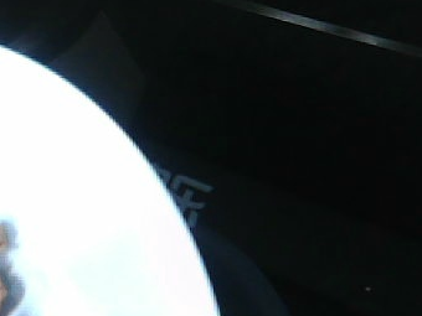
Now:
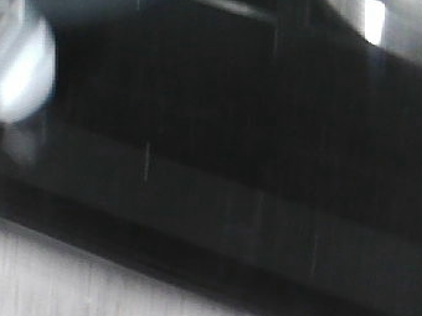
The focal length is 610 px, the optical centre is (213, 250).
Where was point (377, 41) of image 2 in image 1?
out of view
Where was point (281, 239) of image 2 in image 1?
out of view
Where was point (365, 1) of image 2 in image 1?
out of view
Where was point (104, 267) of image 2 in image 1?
out of view
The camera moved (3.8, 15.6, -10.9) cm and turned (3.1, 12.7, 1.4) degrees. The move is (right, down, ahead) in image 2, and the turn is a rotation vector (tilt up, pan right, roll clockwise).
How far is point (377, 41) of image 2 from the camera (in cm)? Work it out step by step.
Match in image 1: out of view, so can't triangulate
Estimated depth ≈ 27.6 cm
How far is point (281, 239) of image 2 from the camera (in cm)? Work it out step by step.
Match in image 1: out of view, so can't triangulate
Estimated depth ≈ 25.3 cm
